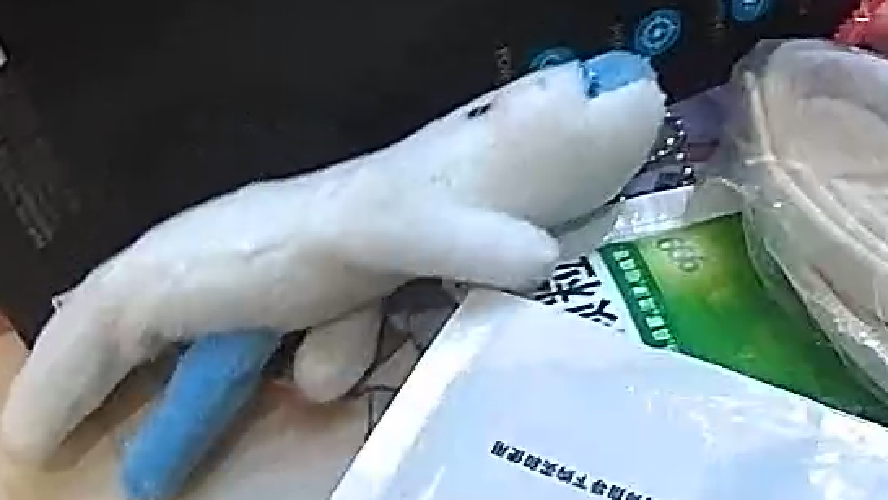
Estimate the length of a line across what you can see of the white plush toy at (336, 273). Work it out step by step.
Actual size ≈ 2.8 cm
Edge pixels: (286, 180), (375, 346)
Apparent size = √((375 − 286)² + (346 − 180)²) = 188 px
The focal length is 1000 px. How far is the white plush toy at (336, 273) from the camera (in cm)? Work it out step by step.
Depth = focal length × actual size / apparent size = 1000 × 2.8 / 188 = 14.9 cm
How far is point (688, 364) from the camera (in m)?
0.134
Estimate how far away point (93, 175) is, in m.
0.135
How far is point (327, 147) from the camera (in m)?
0.153
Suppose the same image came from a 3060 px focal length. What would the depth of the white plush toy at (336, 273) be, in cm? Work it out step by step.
Depth = focal length × actual size / apparent size = 3060 × 2.8 / 188 = 45.6 cm
